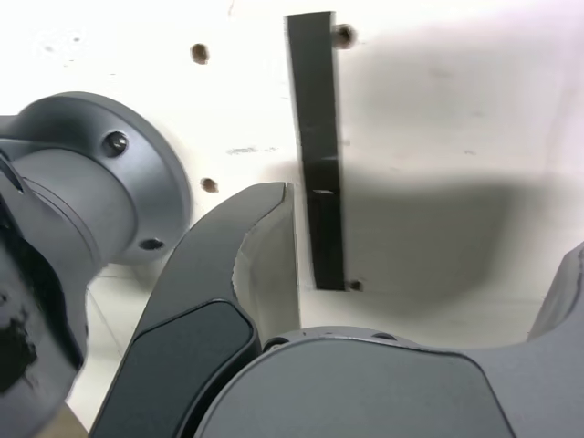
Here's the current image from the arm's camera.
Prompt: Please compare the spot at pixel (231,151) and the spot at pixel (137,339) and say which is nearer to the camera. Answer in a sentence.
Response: In the depth comparison of the spot at pixel (231,151) and the spot at pixel (137,339), the closer one is the spot at pixel (137,339).

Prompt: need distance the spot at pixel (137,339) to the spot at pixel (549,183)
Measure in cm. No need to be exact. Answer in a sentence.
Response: As the crow flies, the spot at pixel (137,339) to the spot at pixel (549,183) is 18 centimeters.

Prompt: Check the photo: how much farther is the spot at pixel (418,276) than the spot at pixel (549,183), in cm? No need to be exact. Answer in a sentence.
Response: The range offset of the spot at pixel (418,276) beyond the spot at pixel (549,183) is 4 centimeters.

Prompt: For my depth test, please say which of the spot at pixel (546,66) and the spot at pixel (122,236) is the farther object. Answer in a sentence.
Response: Of the spot at pixel (546,66) and the spot at pixel (122,236), the camera is farther from the spot at pixel (122,236).

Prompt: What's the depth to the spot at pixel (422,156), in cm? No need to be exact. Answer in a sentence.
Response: From the viewpoint of this photo, the spot at pixel (422,156) is 17 centimeters away.

